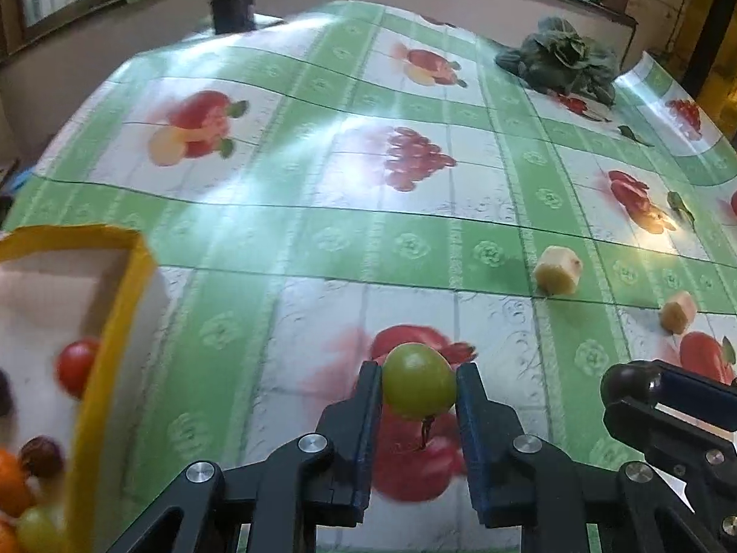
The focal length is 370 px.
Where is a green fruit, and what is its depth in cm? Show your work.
Position in the image: (416, 376)
Edges: (419, 343), (419, 420)
Size in the image = 420 - 343 = 77 px
Actual size ≈ 2.5 cm
Depth = focal length · actual size / size in the image = 370 · 2.5 / 77 = 12.0 cm
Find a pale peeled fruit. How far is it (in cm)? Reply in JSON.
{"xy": [557, 271], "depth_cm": 20.3}
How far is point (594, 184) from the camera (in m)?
0.305
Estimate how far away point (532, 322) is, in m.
0.204
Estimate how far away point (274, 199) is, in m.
0.240
